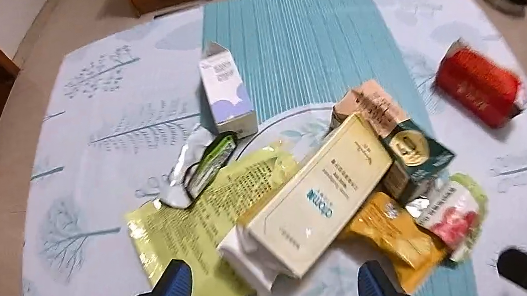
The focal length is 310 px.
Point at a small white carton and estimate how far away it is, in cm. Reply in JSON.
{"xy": [225, 93], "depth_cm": 27.6}
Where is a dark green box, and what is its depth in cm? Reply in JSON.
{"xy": [415, 153], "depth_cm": 23.2}
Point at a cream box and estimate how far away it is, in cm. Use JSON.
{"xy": [319, 202], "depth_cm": 22.3}
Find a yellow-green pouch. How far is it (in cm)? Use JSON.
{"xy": [193, 236], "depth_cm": 25.7}
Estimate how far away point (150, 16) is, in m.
1.409
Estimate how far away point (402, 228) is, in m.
0.237
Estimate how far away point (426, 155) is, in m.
0.231
